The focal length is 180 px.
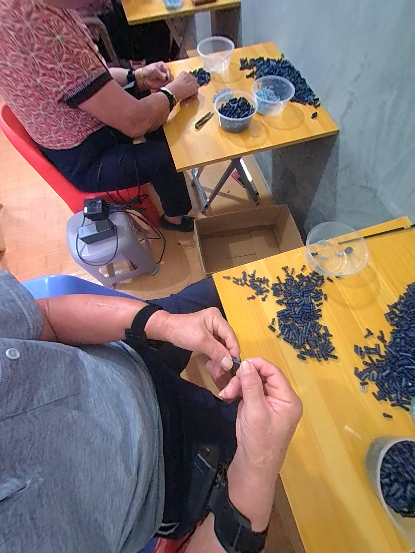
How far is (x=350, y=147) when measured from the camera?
633 mm

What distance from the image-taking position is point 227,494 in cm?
21.8

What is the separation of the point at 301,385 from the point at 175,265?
84.2 centimetres

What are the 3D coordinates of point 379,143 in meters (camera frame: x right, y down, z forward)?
(0.514, -0.398, 0.547)

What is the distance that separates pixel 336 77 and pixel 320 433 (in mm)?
1028

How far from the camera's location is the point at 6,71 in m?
0.528

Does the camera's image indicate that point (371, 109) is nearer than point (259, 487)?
No

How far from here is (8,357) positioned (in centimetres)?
17.0

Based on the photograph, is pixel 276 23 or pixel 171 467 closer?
pixel 171 467

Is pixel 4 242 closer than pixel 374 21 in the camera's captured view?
No

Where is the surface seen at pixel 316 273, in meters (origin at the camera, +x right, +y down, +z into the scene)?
(0.284, -0.009, 0.476)

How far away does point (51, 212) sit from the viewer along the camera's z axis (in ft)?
4.139

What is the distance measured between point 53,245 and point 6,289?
1.189 m

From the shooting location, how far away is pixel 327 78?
641mm

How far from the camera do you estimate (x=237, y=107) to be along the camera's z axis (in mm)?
647

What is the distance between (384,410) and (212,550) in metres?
0.401

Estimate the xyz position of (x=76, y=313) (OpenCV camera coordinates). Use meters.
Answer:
(-0.210, 0.059, 0.292)

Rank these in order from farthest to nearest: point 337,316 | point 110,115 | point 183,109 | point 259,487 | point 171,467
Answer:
1. point 183,109
2. point 110,115
3. point 337,316
4. point 171,467
5. point 259,487

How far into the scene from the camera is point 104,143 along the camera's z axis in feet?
2.280

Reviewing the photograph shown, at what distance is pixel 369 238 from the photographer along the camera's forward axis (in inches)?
19.89

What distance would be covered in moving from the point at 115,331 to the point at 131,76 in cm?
107.6

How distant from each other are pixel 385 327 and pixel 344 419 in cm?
22.8

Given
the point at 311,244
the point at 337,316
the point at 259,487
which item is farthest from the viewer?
the point at 311,244
